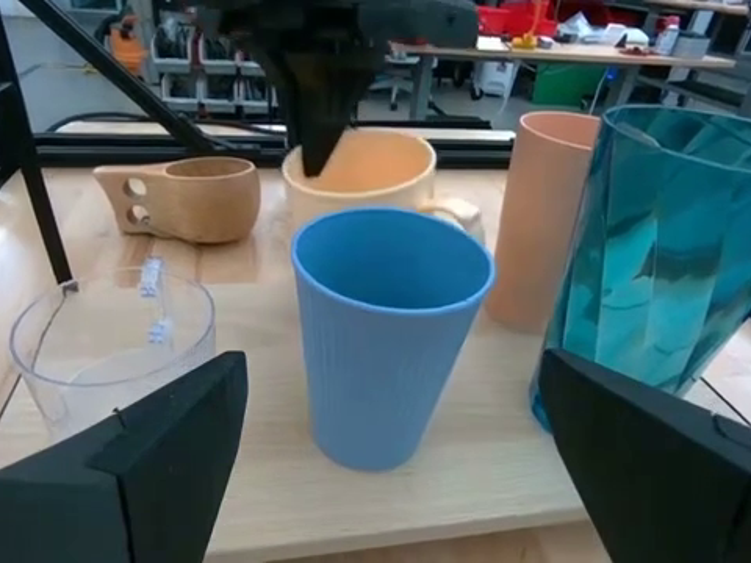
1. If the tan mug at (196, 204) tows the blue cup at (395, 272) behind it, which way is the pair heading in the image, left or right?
left
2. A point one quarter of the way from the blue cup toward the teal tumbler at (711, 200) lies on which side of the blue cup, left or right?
right
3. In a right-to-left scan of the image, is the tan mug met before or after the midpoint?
after
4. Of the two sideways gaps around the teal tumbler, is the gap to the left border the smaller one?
no
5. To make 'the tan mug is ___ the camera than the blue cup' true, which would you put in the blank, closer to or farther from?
farther from
